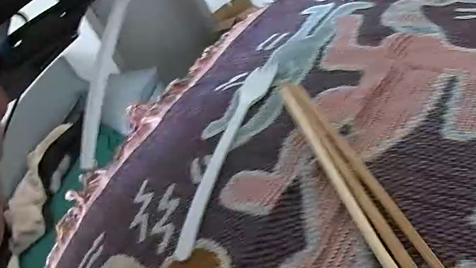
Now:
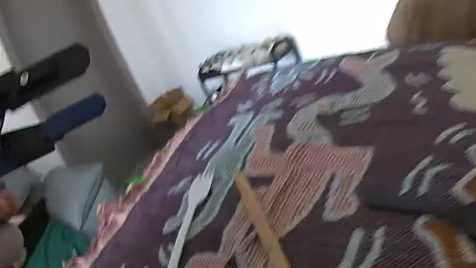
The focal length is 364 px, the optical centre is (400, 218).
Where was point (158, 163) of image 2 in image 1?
[208, 58]
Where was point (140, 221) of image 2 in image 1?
[175, 124]
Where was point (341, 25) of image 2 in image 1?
out of view
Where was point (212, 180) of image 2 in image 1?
[275, 76]
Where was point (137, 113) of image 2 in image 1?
[199, 20]
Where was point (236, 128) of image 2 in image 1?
[311, 19]
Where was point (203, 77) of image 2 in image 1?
out of view
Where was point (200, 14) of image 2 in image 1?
out of view
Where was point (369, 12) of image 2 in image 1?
out of view
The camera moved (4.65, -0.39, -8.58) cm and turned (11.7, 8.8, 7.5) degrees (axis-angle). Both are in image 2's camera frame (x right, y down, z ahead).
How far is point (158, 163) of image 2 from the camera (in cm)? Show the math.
In image 1: (208, 58)
Lens distortion: too large to triangulate
Depth by eye ~ 41.3 cm
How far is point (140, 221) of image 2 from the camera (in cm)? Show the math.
In image 1: (175, 124)
Lens distortion: too large to triangulate
Depth by eye ~ 32.9 cm
